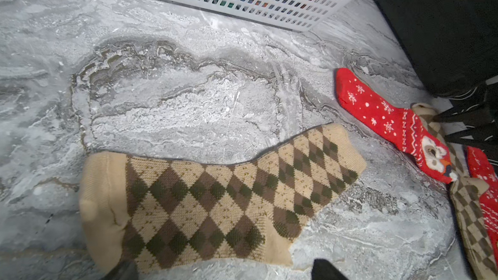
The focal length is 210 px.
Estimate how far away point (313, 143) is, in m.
0.259
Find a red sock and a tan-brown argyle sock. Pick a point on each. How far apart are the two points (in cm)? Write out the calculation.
Red sock: pixel (396, 124), depth ≈ 33.9 cm
Tan-brown argyle sock: pixel (167, 213), depth ≈ 16.6 cm
Difference across the image ≈ 32.9 cm
Depth difference = 33.9 - 16.6 = 17.3 cm
Straight-line distance = sqrt(difference across the image^2 + depth difference^2) = sqrt(32.9^2 + 17.3^2) = 37.2 cm
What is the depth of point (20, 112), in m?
0.152
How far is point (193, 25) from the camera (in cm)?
25.4
